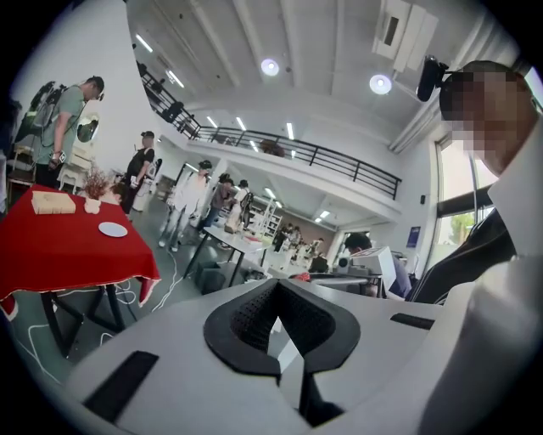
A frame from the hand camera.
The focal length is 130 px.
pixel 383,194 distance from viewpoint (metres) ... 2.98
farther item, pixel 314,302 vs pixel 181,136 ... pixel 181,136
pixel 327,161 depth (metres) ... 3.39
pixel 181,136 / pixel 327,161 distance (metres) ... 5.37
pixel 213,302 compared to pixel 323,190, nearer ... pixel 213,302
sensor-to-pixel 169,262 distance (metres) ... 1.48
